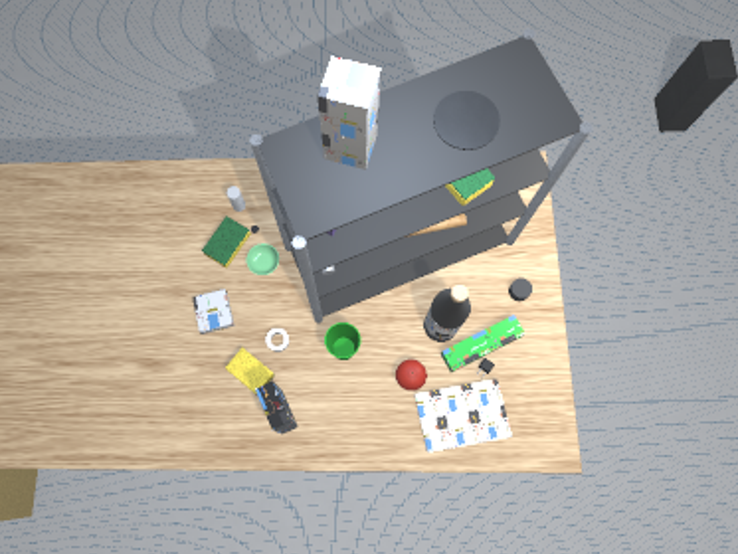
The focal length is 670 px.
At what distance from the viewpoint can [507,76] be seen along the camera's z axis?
1.085 m

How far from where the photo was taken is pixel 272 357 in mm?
1506

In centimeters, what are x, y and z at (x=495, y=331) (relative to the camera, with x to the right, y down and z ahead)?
(27.5, 11.8, 149.4)

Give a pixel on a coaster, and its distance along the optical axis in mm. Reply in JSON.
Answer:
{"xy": [465, 119], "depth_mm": 1058}

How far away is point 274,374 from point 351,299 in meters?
0.244

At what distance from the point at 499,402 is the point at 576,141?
0.619 meters

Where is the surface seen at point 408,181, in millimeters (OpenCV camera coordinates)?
(61, -148, 1033)

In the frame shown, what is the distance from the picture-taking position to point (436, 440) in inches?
56.93

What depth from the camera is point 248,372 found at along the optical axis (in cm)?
145.6

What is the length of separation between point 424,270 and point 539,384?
352 mm

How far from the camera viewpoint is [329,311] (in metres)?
1.530

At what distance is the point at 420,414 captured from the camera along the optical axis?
1460 millimetres

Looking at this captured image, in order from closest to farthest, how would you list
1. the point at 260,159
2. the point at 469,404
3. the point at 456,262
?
1. the point at 260,159
2. the point at 469,404
3. the point at 456,262

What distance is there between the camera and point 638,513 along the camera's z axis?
7.667 ft

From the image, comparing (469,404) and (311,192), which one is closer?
(311,192)

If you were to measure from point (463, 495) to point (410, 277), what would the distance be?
43.29 inches

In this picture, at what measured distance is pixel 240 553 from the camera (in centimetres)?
227.0

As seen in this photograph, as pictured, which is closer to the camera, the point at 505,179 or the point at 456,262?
the point at 505,179

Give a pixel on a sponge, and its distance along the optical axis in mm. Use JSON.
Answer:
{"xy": [250, 370], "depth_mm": 1457}

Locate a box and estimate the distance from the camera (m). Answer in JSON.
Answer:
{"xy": [212, 311], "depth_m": 1.504}
